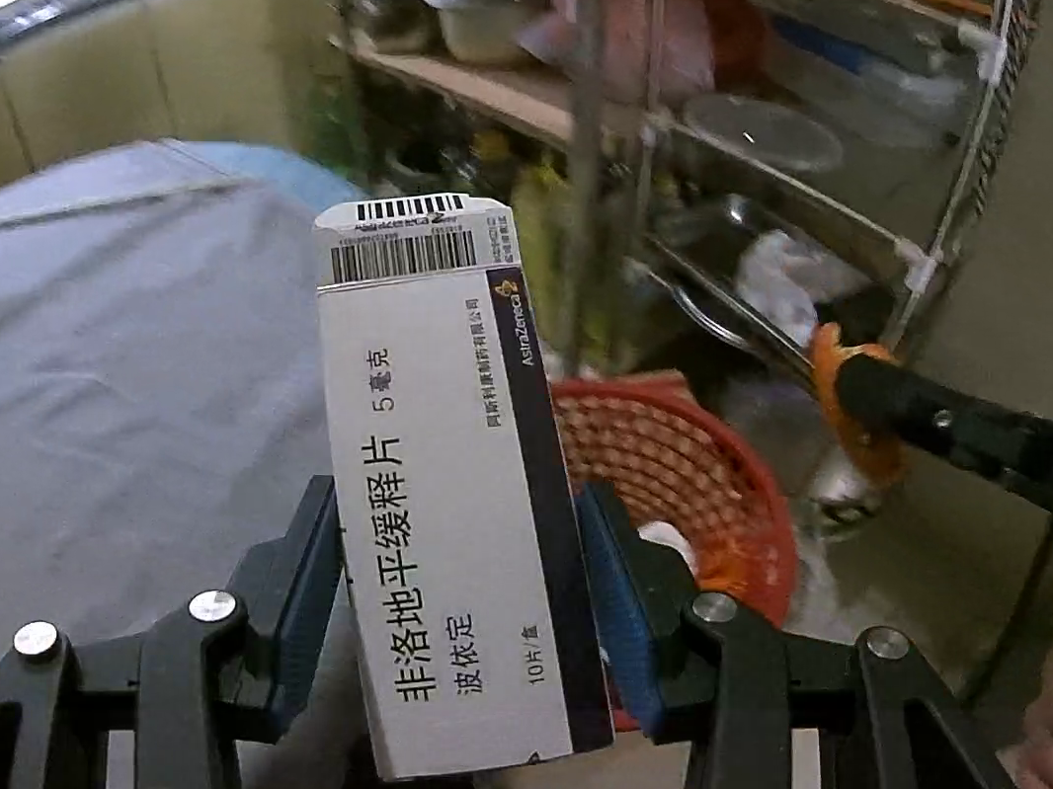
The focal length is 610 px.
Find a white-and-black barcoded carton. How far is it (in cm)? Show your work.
Pixel: (454, 499)
Edge pixels: (337, 499), (563, 461)
Size in the image = sqrt((563 - 337)**2 + (499 - 461)**2) = 229 px
Real size ~ 4.4 cm
Distance from the camera = focal length * real size / size in the image = 610 * 4.4 / 229 = 11.7 cm
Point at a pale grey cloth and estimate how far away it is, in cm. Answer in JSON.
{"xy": [75, 433], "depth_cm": 36.2}
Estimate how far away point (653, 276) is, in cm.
72.7
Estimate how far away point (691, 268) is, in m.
0.657
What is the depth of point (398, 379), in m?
0.120
